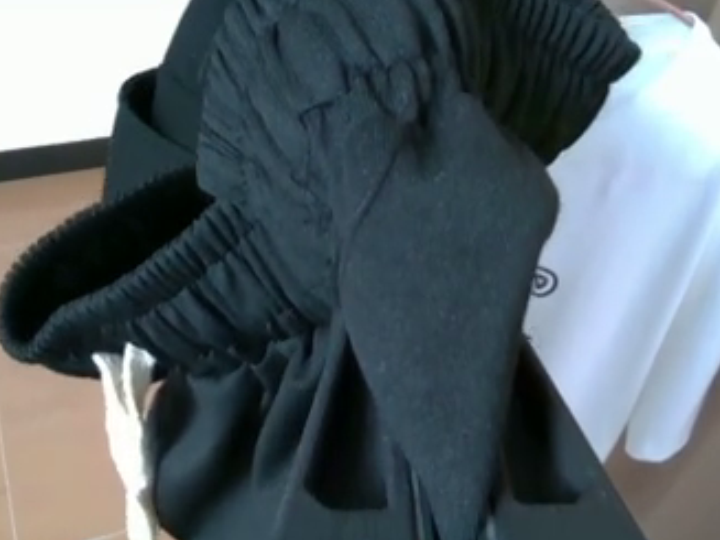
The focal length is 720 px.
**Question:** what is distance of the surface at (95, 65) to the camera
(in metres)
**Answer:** 1.715 metres

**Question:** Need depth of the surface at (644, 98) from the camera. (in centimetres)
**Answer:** 55.1 centimetres

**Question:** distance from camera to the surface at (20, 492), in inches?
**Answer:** 48.1 inches

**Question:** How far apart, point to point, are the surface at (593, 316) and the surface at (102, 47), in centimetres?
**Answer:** 142.8 centimetres

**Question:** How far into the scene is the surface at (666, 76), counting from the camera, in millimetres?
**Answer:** 537 millimetres

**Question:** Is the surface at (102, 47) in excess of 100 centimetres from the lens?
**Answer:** Yes

